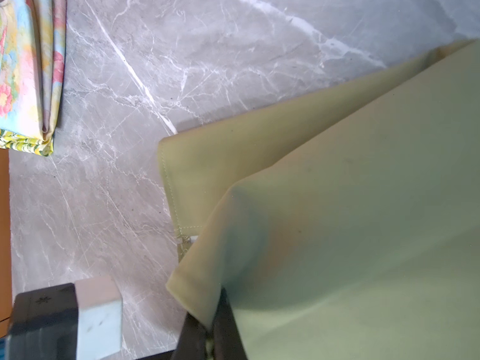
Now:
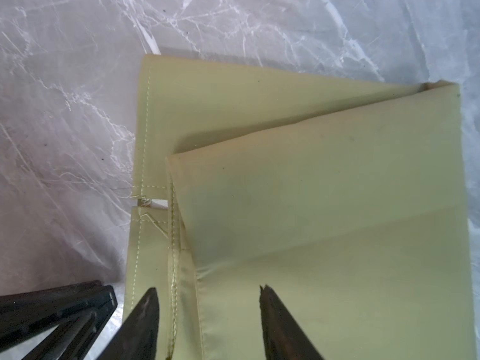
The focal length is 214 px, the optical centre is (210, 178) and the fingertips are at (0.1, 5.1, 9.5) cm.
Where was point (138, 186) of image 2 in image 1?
[177, 229]
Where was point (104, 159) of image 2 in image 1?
[160, 212]
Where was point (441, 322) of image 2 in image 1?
out of view
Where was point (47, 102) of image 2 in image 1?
[128, 183]
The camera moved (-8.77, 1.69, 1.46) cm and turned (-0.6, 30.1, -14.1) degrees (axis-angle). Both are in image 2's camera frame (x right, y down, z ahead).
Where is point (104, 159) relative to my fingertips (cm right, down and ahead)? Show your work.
Same point in image 1: (160, 212)
Lens distortion: small
Corrected for the turn = (160, 212) rotated by (0.6, -30.1, 14.1) degrees = (0, 186)
Disparity in x = 0 - 104 = -104 px
Pixels from centre = 0 - 210 = -210 px
Depth = (focal length * move right - pixels from centre * move ahead) / disparity = (214 * (-8.77) - (-210) * 1.46) / (-104) = (-1876.78 - (-306.6)) / (-104) = -1570.18 / (-104) = 15.1 cm
Right of the camera = (x - centre x) * depth / focal length = (104 - 210) * 15.1 / 214 = -7.5 cm
Down from the camera = (y - centre y) * depth / focal length = (159 - 178) * 15.1 / 214 = -1.3 cm
From the fingertips = (right, down, depth) - fingertips = (-7.5, -1.3, 15.1) - (0.1, 5.1, 9.5) = (-7.6, -6.4, 5.6) cm
Would the fingertips close on that exact spot? no
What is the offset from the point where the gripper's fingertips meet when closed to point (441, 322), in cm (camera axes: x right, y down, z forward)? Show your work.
Same point in image 1: out of view, so can't triangulate
Depth: about 13.2 cm
Right of the camera: about 14.3 cm
Down from the camera: about 8.3 cm
From the fingertips = (right, down, depth) - fingertips = (14.3, 8.3, 13.2) - (0.1, 5.1, 9.5) = (14.2, 3.2, 3.7) cm
Would the fingertips close on that exact spot? no
